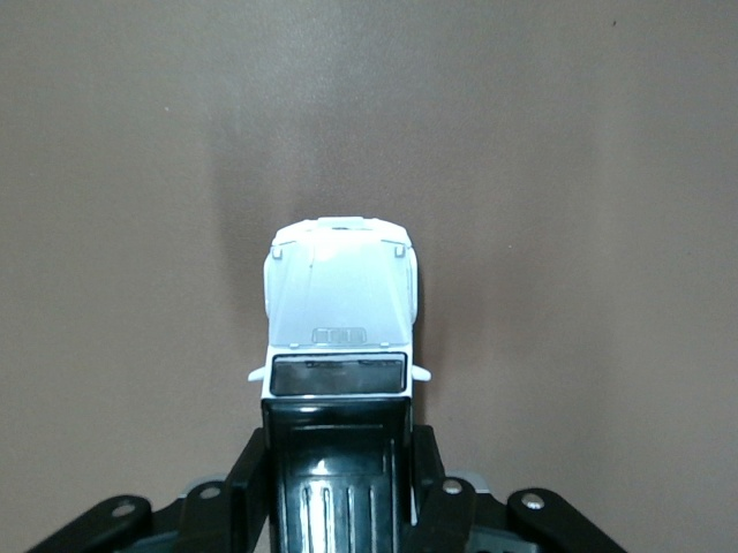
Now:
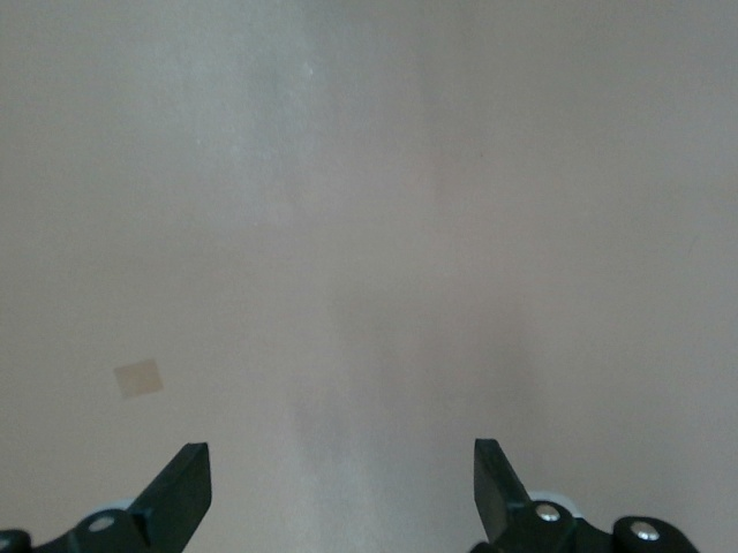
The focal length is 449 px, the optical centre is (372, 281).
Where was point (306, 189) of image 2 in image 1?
[264, 48]
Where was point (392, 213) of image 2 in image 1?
[423, 116]
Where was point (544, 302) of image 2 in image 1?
[686, 323]
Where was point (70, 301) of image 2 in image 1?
out of view
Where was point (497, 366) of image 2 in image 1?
[577, 428]
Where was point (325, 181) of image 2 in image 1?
[303, 37]
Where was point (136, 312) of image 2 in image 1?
out of view
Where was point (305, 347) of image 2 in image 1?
[232, 344]
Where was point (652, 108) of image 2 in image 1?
out of view
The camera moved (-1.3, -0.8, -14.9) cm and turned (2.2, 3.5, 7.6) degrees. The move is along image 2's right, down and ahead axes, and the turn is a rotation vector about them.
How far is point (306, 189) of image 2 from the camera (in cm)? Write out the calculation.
Same point in image 1: (264, 48)
Lens distortion: small
With the camera's turn undone = (264, 48) rotated by (-2.2, -3.5, -7.6) degrees = (208, 83)
Shift in y = 83 - 189 = -106 px
Pixels from centre = 83 - 281 = -198 px
Depth = (focal length * move down - pixels from centre * move ahead) / shift = (449 * (-0.8) - (-198) * (-14.9)) / (-106) = (-359.2 - 2950.2) / (-106) = -3309.4 / (-106) = 31.2 cm
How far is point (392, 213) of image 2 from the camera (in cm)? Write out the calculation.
Same point in image 1: (423, 116)
Lens distortion: small
With the camera's turn undone = (423, 116) rotated by (-2.2, -3.5, -7.6) degrees = (374, 132)
Shift in y = 132 - 213 = -81 px
Pixels from centre = 132 - 281 = -149 px
Depth = (focal length * move down - pixels from centre * move ahead) / shift = (449 * (-0.8) - (-149) * (-14.9)) / (-81) = (-359.2 - 2220.1) / (-81) = -2579.3 / (-81) = 31.8 cm
